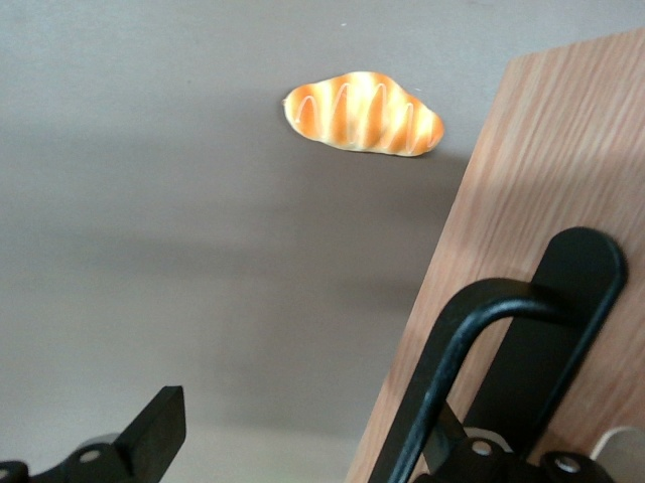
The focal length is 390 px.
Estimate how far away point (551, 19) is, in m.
0.33
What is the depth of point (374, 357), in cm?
42.6
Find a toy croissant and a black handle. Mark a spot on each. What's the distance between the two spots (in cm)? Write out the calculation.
Toy croissant: pixel (364, 113), depth ≈ 30.6 cm
Black handle: pixel (565, 323), depth ≈ 11.5 cm
Gap in the image plane ≈ 13.4 cm
Depth gap = 30.6 - 11.5 = 19.1 cm
Straight-line distance = sqrt(gap in the image plane^2 + depth gap^2) = sqrt(13.4^2 + 19.1^2) = 23.3 cm
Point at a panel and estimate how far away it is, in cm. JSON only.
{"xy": [504, 202], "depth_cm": 15.6}
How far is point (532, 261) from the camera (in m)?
0.14
